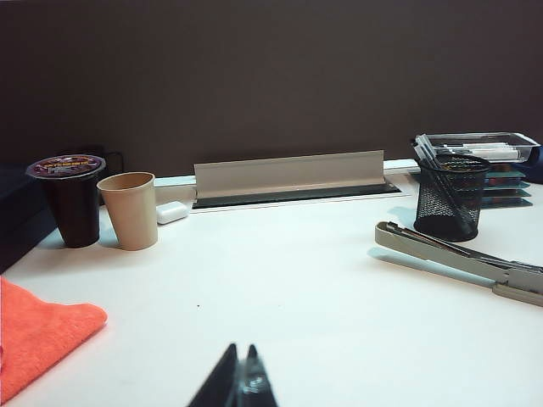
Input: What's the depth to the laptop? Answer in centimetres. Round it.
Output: Not in frame.
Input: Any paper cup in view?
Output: Yes.
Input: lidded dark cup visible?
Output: Yes.
